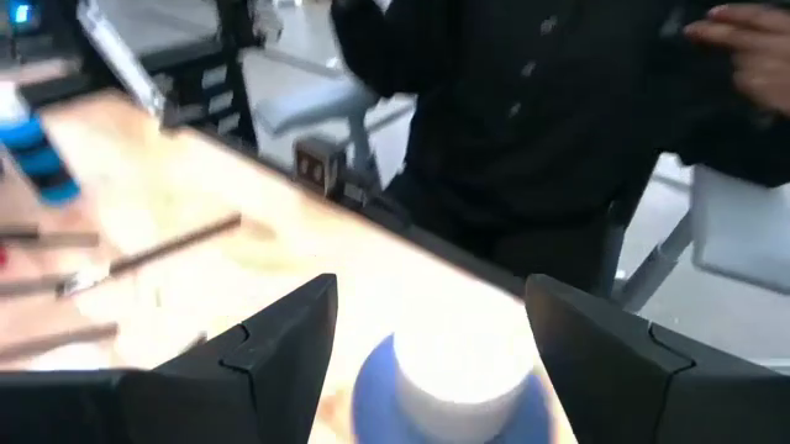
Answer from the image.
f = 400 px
The gap between the jaw tips and the tall teal bottle near (26, 141) is about 40 centimetres.
